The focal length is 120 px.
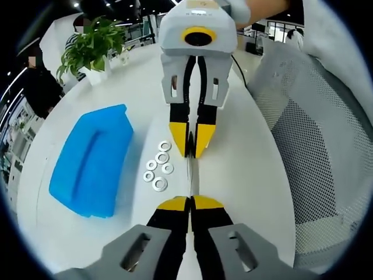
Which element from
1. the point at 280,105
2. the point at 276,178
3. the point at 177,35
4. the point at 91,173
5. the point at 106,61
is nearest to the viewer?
the point at 177,35

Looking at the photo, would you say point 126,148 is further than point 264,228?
Yes

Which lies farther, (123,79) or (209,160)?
(123,79)

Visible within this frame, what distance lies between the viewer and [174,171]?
15.4cm

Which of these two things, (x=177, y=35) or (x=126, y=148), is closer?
(x=177, y=35)

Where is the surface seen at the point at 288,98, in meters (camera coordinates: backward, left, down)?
(-0.183, -0.209, -0.086)

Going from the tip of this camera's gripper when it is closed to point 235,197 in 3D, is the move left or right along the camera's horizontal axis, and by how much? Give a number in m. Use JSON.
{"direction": "right", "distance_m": 0.052}

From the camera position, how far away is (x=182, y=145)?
5.90 inches

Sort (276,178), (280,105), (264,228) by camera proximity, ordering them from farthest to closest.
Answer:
1. (280,105)
2. (276,178)
3. (264,228)

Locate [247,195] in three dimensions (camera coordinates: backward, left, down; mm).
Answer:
(-125, -70, 67)

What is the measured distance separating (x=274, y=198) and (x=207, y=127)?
12.8cm

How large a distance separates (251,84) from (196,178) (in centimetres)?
27.5

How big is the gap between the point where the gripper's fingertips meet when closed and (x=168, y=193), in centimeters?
3.5

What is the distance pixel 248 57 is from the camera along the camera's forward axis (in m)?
3.14

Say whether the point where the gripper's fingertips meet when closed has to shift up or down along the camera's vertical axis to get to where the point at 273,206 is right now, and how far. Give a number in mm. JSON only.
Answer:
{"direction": "down", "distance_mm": 24}

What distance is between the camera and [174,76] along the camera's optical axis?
5.05 inches

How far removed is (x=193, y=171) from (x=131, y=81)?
381 millimetres

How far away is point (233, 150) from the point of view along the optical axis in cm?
16.6

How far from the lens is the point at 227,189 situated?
133mm

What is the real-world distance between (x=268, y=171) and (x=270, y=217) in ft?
0.21

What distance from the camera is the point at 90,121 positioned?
185 mm

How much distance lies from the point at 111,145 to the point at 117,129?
0.220ft

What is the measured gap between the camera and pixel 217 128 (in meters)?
0.19

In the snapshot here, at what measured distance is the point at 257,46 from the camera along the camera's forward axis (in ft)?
10.21

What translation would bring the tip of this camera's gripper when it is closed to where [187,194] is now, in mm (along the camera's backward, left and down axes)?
(-19, 5, 5)

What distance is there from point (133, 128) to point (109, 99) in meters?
0.19

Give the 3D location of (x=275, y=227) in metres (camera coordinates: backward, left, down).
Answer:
(-0.091, -0.106, 0.106)
